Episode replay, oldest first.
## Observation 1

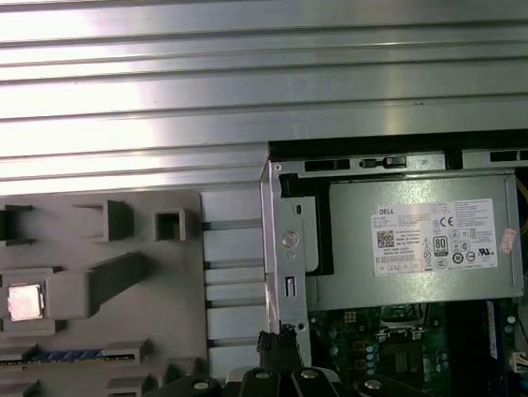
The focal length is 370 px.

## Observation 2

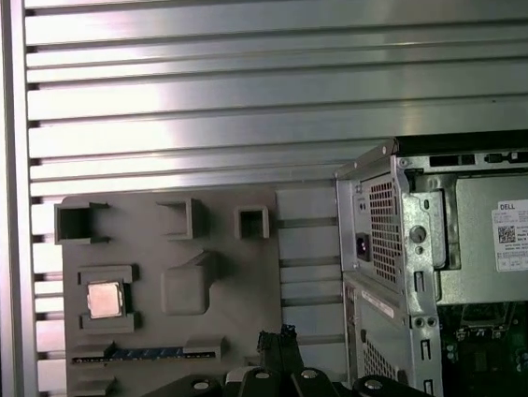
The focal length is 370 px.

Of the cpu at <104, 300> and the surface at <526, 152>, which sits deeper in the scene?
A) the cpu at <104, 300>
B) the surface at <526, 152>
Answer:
A) the cpu at <104, 300>
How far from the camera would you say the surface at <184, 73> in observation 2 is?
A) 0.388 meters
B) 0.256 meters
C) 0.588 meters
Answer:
A) 0.388 meters
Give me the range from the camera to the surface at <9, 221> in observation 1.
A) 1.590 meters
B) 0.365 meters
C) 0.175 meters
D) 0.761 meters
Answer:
B) 0.365 meters
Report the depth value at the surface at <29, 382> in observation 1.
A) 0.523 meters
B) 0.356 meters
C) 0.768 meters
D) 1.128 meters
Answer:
B) 0.356 meters
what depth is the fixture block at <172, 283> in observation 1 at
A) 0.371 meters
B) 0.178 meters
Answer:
A) 0.371 meters
